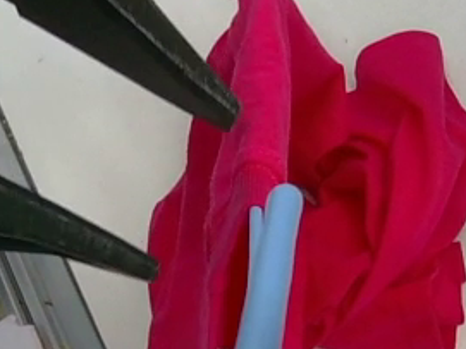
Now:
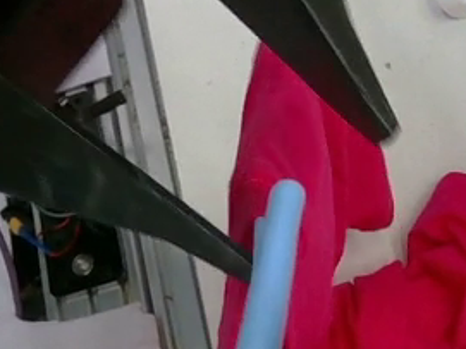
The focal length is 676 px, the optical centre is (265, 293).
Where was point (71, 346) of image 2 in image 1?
out of view
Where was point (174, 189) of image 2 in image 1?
[27, 182]
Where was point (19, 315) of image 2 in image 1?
out of view
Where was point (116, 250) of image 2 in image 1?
out of view
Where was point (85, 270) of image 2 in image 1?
out of view
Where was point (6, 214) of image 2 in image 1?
out of view
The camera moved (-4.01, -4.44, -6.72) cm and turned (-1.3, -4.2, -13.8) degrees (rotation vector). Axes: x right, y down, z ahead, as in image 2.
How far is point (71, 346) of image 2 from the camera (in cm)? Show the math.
Same point in image 1: out of view, so can't triangulate
Depth ~ 58.1 cm
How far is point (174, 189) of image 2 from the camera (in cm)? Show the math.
Same point in image 1: (27, 182)
Lens distortion: small
Without the rotation = (27, 182) rotated by (1.3, 4.2, 13.8) degrees = (114, 122)
Parallax in y = 122 - 189 = -67 px
Pixels from centre = 122 - 293 = -171 px
Depth = (focal length * move down - pixels from centre * move ahead) / parallax = (676 * (-4.44) - (-171) * (-6.72)) / (-67) = (-3001.44 - 1149.12) / (-67) = -4150.56 / (-67) = 61.9 cm
